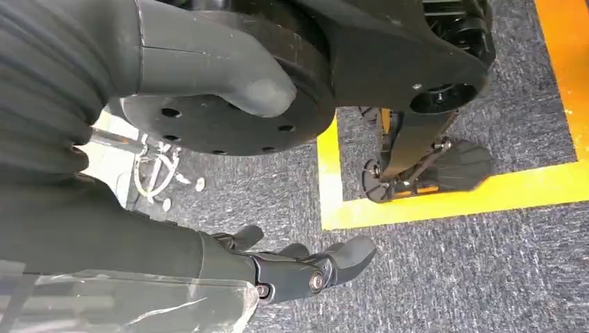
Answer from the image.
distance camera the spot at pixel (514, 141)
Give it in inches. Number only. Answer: 21.5
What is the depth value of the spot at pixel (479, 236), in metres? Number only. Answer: 0.546
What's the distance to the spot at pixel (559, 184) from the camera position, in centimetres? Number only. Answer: 49.5
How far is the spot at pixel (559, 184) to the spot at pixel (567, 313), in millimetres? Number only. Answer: 202
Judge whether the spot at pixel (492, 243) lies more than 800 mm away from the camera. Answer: No
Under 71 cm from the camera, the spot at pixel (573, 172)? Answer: Yes
